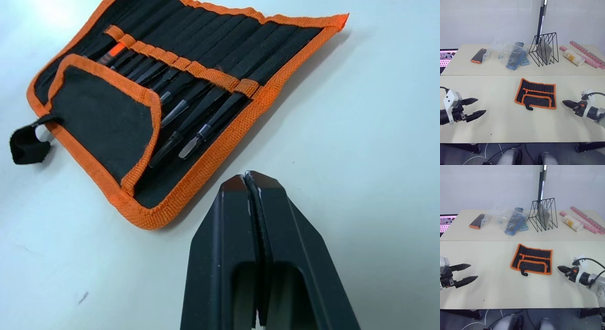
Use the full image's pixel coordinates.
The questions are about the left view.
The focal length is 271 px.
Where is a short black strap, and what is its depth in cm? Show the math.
Position in the image: (29, 144)
Edges: (30, 125), (46, 156)
Span in pixels = sqrt((46 - 30)^2 + (156 - 125)^2) = 35 px
Actual span ≈ 2.4 cm
Depth = focal length * actual span / span in pixels = 271 * 2.4 / 35 = 18.6 cm
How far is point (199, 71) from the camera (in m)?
0.166
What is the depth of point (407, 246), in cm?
9.3
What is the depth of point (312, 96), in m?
0.139
